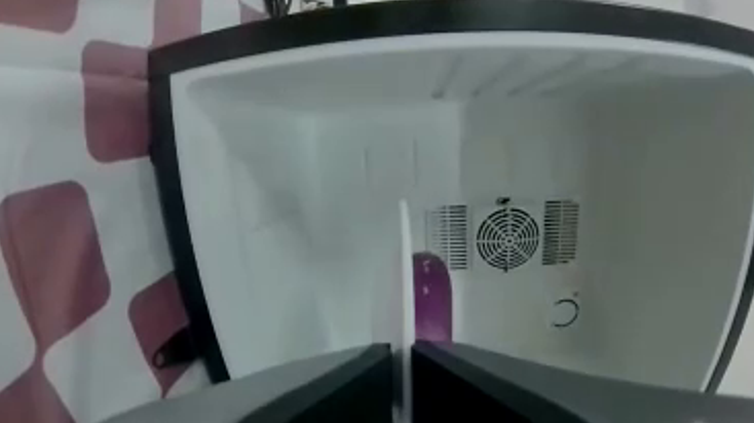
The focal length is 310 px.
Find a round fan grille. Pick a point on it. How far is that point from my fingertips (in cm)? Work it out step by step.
Where the fingertips would meet: at (409, 340), depth: about 11.0 cm
Round fan grille: at (508, 237), depth: about 39.1 cm
Ahead = object depth - fingertip depth = 39.1 - 11.0 = 28.1 cm
Right of the fingertips: about 14.9 cm
Down from the fingertips: about -0.1 cm
Distance = sqrt(ahead^2 + right^2 + down^2) = sqrt(28.1^2 + 14.9^2 + (-0.1)^2) = 31.8 cm
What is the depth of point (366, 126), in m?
0.384
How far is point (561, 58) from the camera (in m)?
0.174
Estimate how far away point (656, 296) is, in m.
0.262
